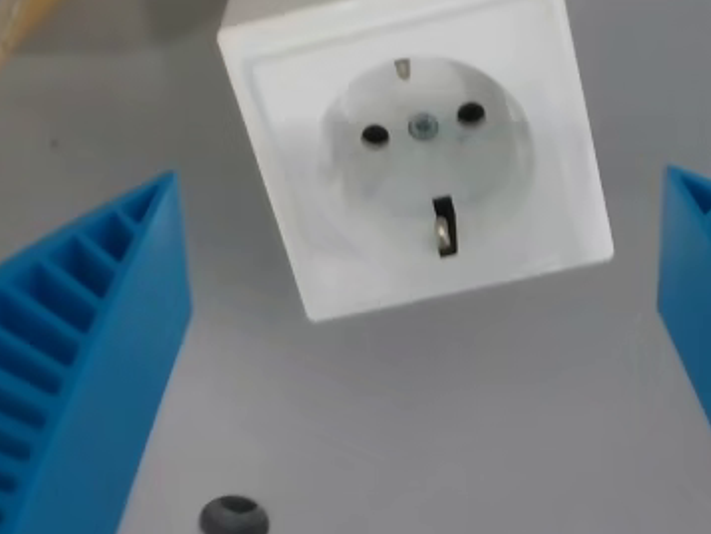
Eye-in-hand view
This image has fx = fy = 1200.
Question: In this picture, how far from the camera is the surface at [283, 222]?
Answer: 22.8 cm

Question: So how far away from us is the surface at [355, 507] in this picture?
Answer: 31.7 cm

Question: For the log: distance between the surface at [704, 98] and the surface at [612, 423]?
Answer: 8.7 cm

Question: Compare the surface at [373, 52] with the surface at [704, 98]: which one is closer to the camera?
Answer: The surface at [373, 52]

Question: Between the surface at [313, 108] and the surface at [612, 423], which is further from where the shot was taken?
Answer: The surface at [612, 423]

